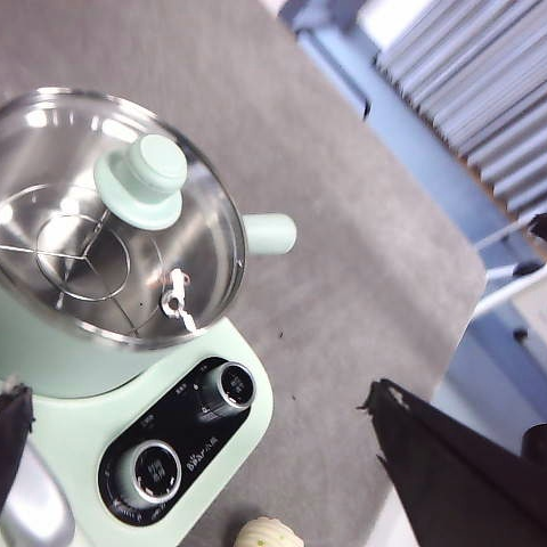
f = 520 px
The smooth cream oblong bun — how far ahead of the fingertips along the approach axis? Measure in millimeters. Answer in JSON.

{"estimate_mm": 174}

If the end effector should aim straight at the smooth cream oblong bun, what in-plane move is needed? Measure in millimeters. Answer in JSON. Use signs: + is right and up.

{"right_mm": 45, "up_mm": -226}

